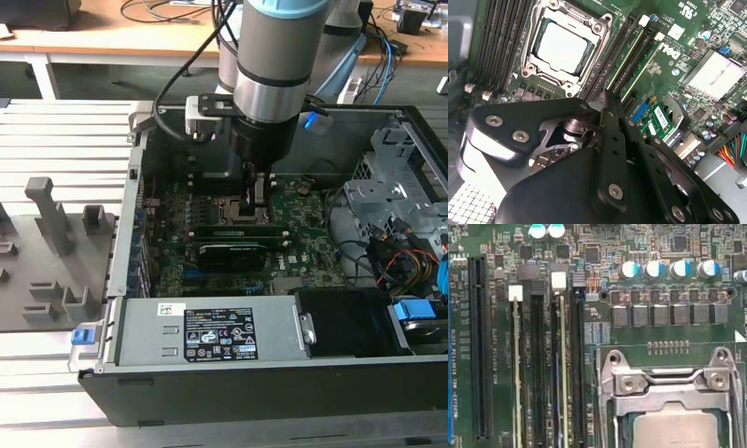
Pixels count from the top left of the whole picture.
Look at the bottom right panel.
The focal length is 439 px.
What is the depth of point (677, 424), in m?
0.22
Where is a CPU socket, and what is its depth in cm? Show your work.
Pixel: (673, 429)
Endpoints: (602, 439), (744, 434)
Apparent size = sqrt((744 - 602)**2 + (439 - 434)**2) = 142 px
Actual size ~ 7.3 cm
Distance from the camera = focal length * actual size / apparent size = 439 * 7.3 / 142 = 22.6 cm
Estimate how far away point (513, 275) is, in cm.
22.3
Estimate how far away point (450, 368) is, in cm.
21.9
